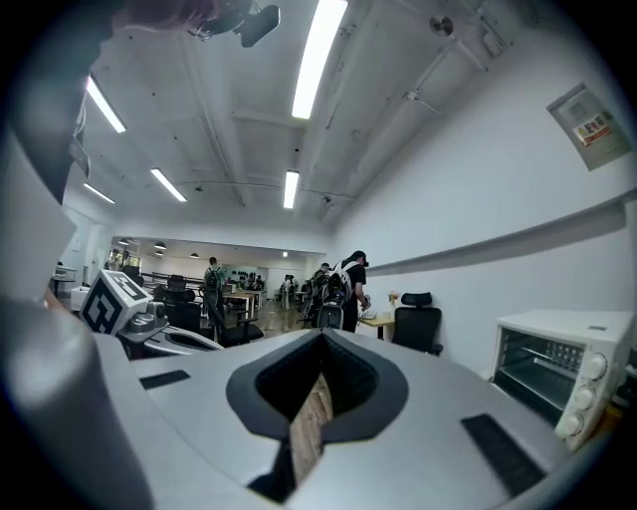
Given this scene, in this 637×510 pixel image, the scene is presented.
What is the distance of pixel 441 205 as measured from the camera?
1226 mm

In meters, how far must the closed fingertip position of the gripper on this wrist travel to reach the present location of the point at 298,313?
5.403

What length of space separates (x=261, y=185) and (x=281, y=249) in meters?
1.795

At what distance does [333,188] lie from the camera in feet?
10.513

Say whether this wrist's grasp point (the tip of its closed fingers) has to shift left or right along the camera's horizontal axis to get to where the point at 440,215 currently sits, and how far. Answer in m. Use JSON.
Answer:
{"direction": "right", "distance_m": 1.190}

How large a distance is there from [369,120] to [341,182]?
1446 millimetres

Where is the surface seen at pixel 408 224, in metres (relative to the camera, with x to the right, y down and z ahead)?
(1.082, -0.388, 1.696)

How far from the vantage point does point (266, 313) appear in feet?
15.607

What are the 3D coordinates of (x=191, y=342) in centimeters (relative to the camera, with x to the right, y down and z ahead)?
(-17.5, 11.7, 14.8)

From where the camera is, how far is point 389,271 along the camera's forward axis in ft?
7.152

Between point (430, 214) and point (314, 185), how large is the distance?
8.034 feet

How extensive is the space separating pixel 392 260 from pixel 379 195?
3.722 ft

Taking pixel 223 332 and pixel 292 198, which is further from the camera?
pixel 292 198

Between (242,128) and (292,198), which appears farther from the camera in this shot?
(292,198)

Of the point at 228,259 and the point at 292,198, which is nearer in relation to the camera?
the point at 292,198

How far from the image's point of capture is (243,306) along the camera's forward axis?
14.734 feet

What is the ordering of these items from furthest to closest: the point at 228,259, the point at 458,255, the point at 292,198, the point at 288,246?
the point at 228,259, the point at 288,246, the point at 292,198, the point at 458,255

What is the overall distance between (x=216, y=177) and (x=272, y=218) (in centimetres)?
180.2

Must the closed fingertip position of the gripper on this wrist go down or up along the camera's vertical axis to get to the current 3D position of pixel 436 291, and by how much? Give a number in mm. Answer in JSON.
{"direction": "down", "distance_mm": 331}

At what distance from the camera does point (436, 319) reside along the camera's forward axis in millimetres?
1247

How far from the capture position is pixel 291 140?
2066 mm

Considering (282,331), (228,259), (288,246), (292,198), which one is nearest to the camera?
(292,198)

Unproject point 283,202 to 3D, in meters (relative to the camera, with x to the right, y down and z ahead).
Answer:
(-1.066, -1.475, 3.968)

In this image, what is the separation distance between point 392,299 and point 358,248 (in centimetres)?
139.4

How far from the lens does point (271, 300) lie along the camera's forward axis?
524.0 cm

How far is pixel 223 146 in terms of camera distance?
6.564 ft

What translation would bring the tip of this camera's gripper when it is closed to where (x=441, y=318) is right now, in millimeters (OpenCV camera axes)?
(1253, 597, 1144)
